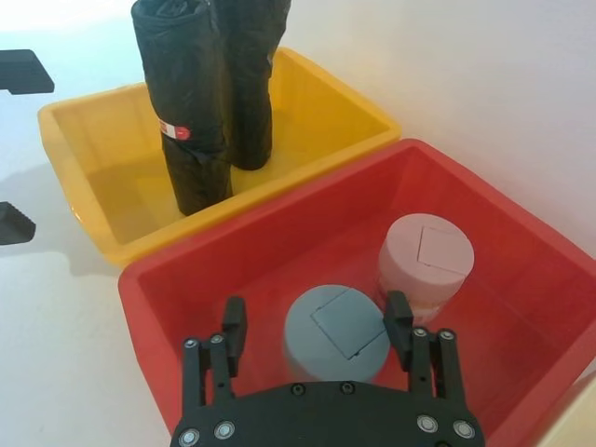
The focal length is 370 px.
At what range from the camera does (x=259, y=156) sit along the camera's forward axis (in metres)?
0.328

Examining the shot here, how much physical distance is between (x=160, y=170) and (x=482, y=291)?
0.277 m

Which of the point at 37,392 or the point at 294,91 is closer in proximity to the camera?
the point at 37,392

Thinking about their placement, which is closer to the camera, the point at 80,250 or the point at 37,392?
the point at 37,392

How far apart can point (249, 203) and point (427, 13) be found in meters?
0.213

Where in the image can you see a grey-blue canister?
(335, 336)

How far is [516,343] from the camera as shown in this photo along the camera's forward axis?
24.2 cm

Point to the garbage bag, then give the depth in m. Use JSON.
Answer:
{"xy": [187, 140], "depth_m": 0.238}

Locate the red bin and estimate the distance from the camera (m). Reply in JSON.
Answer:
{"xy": [187, 270], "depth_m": 0.211}

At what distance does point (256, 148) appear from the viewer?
12.56 inches

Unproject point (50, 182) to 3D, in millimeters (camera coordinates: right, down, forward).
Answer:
(-213, -35, 310)

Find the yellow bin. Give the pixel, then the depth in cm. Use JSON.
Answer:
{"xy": [94, 219], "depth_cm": 21.3}

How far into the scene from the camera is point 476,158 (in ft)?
1.002

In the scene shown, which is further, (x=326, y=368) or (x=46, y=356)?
(x=46, y=356)

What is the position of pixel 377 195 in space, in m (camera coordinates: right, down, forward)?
(0.061, -0.022, 0.285)

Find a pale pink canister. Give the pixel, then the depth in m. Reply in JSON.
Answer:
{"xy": [426, 262], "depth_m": 0.190}

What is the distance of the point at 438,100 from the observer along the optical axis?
312 mm

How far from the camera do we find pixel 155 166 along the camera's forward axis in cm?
32.1

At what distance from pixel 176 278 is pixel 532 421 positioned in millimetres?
187

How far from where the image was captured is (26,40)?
1.416 feet

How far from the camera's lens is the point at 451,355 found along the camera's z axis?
0.133 meters

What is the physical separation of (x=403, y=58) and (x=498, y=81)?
0.087 m
